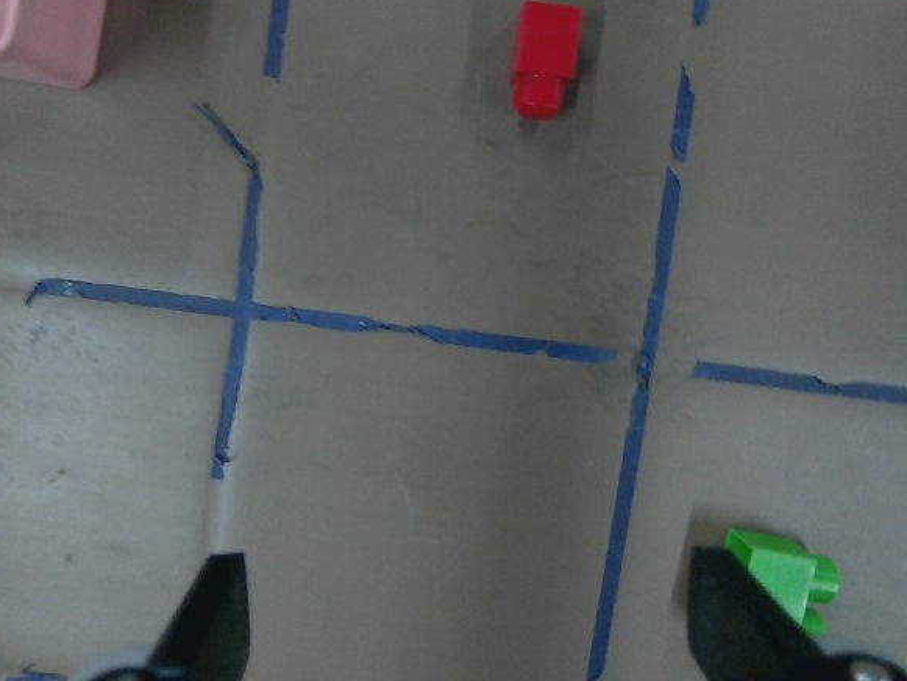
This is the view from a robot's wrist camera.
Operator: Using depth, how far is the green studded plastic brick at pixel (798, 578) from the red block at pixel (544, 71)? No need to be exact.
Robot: 0.31 m
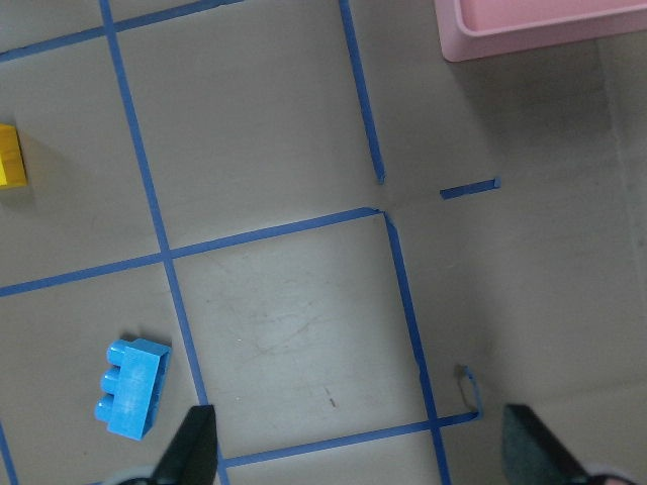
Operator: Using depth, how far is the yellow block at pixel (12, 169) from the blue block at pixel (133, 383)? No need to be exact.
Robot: 0.25 m
